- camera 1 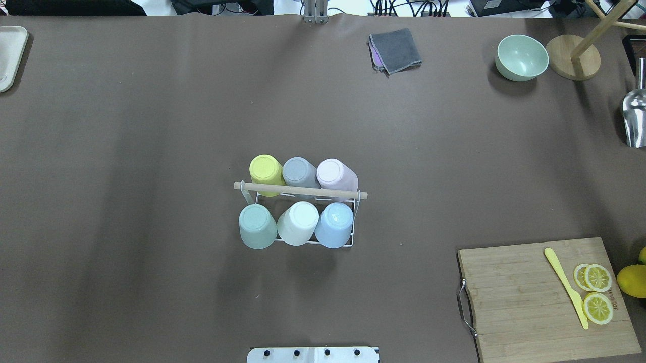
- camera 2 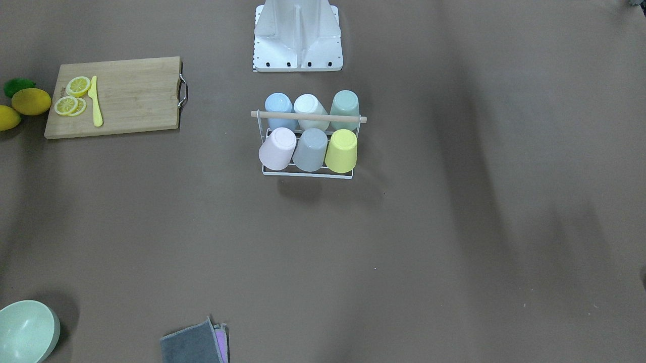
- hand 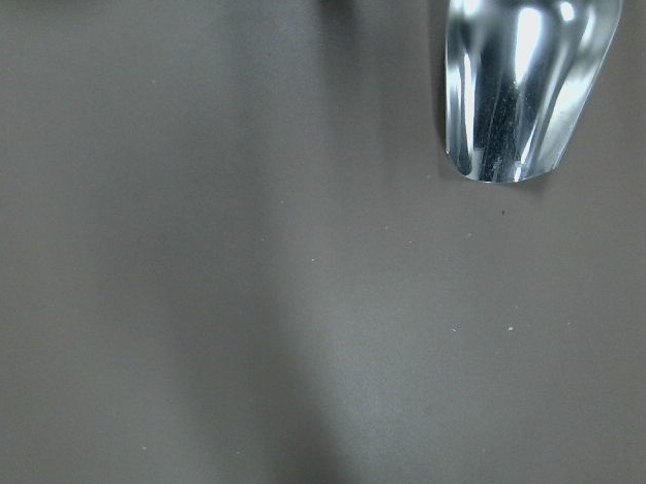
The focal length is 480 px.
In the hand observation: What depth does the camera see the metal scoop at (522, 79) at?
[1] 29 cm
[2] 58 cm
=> [1]
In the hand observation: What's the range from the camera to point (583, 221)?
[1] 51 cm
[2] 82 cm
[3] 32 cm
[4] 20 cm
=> [3]
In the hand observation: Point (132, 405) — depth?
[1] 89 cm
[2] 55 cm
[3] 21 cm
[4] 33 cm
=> [4]
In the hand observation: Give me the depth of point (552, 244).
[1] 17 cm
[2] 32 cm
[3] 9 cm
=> [2]
